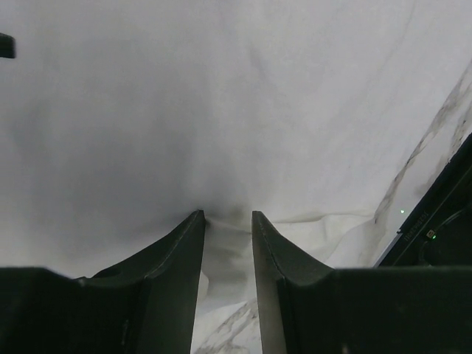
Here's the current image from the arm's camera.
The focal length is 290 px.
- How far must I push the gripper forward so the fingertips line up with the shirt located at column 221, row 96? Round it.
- 2 cm
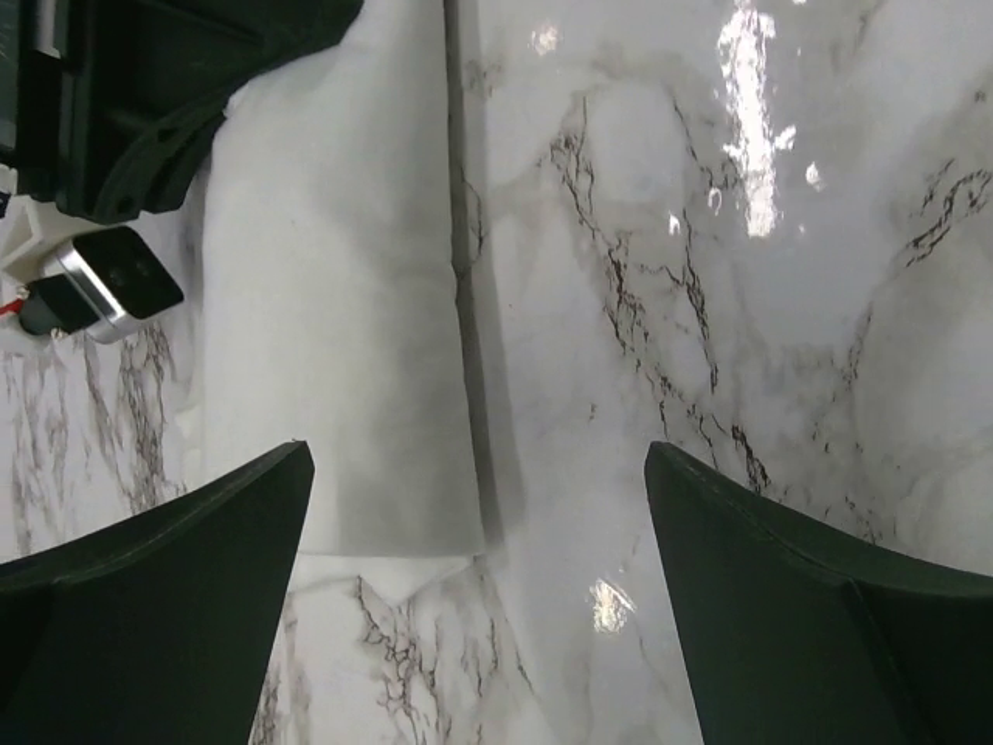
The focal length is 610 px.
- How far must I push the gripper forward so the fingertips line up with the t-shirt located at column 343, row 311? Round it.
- 4 cm
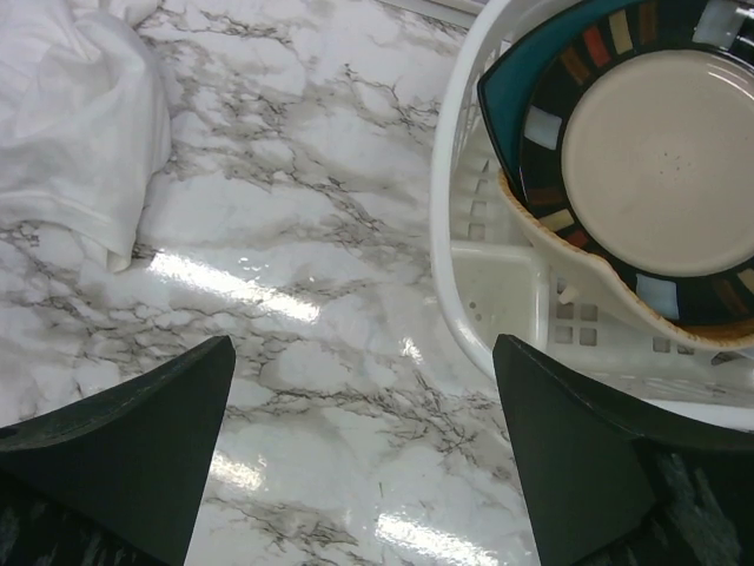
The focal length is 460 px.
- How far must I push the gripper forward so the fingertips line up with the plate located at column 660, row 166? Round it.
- 19 cm
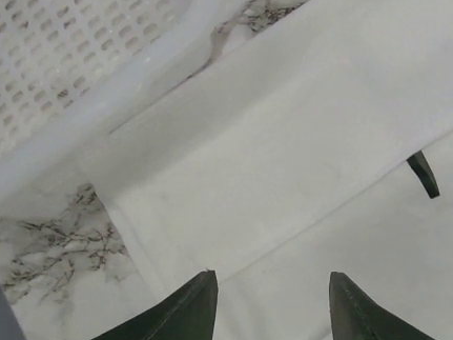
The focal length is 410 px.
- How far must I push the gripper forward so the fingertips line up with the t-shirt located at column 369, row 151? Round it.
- 13 cm
